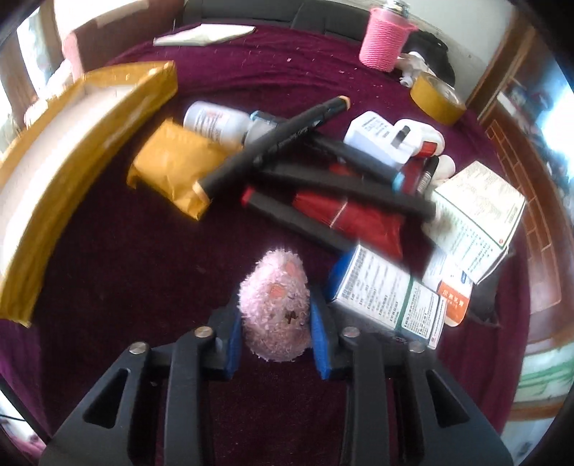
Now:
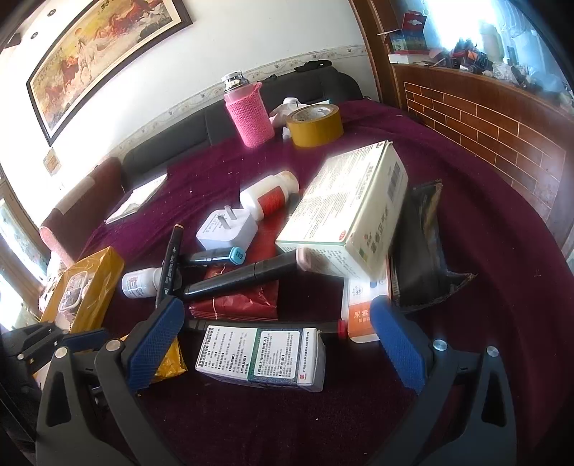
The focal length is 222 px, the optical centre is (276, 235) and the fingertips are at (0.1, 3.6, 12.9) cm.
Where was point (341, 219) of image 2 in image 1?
[499, 227]
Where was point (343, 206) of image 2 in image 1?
[499, 217]
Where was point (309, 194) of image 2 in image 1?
[465, 177]
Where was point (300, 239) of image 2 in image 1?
[465, 211]
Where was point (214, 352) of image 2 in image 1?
[365, 284]
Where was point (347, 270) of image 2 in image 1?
[473, 261]
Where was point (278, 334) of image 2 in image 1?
[425, 291]
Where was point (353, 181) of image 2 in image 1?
[504, 205]
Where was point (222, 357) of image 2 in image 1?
[374, 295]
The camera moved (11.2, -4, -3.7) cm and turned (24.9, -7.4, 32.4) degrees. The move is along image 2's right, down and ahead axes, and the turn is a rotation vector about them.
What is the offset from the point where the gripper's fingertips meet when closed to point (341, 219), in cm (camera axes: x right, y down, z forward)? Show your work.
Same point in image 1: (499, 227)
Lens distortion: too large to triangulate
Estimated depth ≈ 12.6 cm
Right of the camera = (x - centre x) · depth / focal length = (341 - 276) · 12.6 / 222 = 3.7 cm
Down from the camera = (y - centre y) · depth / focal length = (219 - 235) · 12.6 / 222 = -0.9 cm
From the fingertips = (right, down, depth) - fingertips = (3.7, -0.9, 12.6) - (0.1, 3.6, 12.9) = (3.6, -4.5, -0.3) cm
If I closed now, would that point be between the fingertips? no
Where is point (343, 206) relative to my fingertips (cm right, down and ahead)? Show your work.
Same point in image 1: (499, 217)
Lens distortion: too large to triangulate
Estimated depth ≈ 13.3 cm
Right of the camera ≈ 4.2 cm
Down from the camera ≈ -1.8 cm
From the fingertips = (right, down, depth) - fingertips = (4.2, -1.8, 13.3) - (0.1, 3.6, 12.9) = (4.1, -5.4, 0.4) cm
If I closed now, would that point be between the fingertips? no
